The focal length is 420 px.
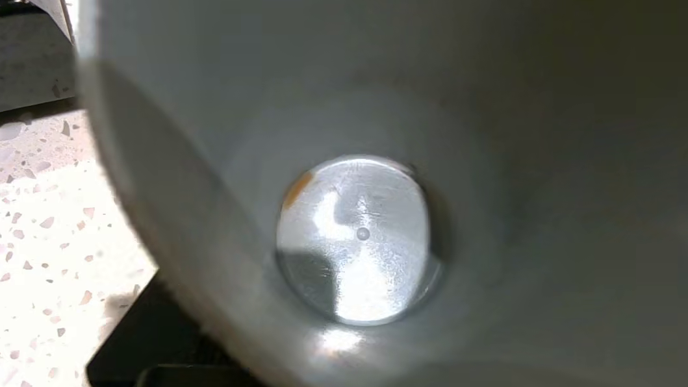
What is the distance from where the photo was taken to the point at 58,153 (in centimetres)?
13.9

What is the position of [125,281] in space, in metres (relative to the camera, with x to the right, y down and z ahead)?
(-0.069, 0.028, 0.134)

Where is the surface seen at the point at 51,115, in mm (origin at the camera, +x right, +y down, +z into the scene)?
(-99, -26, 142)

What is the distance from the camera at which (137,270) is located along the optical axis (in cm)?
13.5

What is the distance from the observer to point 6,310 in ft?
0.411

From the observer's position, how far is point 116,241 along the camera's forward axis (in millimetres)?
136

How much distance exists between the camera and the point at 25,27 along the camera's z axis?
0.103 meters

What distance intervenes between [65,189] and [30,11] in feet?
0.190

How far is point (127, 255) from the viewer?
135 mm

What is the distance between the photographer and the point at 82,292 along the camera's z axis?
130mm

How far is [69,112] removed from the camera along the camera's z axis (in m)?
0.143

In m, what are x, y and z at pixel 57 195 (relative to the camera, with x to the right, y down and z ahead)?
(-0.092, 0.001, 0.136)

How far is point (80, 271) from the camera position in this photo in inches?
5.18
